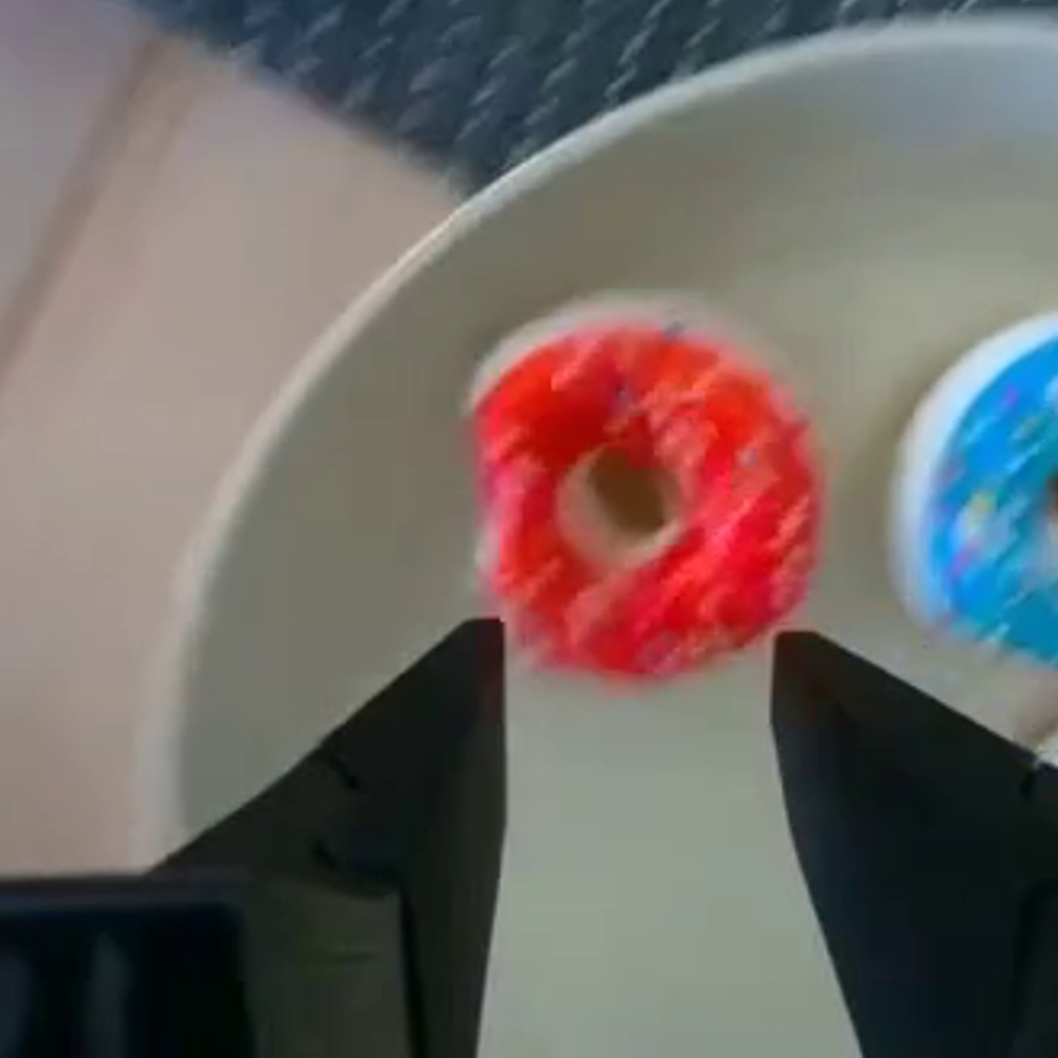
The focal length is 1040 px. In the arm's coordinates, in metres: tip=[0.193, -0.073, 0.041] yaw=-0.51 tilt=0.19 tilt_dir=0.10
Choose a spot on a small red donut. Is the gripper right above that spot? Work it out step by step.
Small red donut: pixel (633, 389)
Spot straight below the gripper: (612, 600)
Gap right in the image ≈ 0.002 m
Gap up in the image ≈ 0.027 m
Image right, in the arm's axes = (cos(yaw), sin(yaw)) = (cos(-0.51), sin(-0.51)) = (0.873, -0.488)
Image up, in the arm's axes = (-sin(yaw), cos(yaw)) = (0.488, 0.873)
Move = gap right × image right + gap up × image up = 0.002 × (0.873, -0.488) + 0.027 × (0.488, 0.873) = (0.015, 0.023) m
Target = tip + move = (0.193, -0.073) + (0.015, 0.023) = (0.208, -0.050) m
Distance to move = √(0.015² + 0.023²) = 0.027 m
Lined up (within 0.02 m)? 0.027 ≥ 0.02, so no
